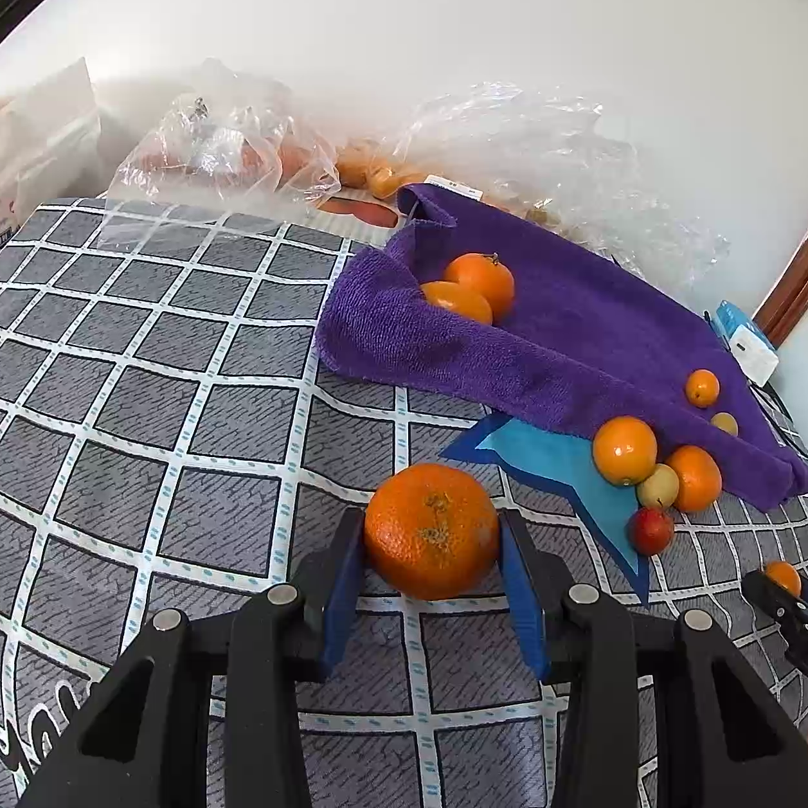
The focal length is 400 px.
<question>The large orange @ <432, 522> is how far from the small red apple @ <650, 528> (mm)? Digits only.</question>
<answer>112</answer>
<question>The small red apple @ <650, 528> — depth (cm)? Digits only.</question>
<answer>15.4</answer>
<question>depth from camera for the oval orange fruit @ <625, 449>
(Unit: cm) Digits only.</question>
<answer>17.1</answer>
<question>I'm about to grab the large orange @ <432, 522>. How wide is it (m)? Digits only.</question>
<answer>0.039</answer>
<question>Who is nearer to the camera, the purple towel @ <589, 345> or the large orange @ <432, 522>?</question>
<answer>large orange</answer>
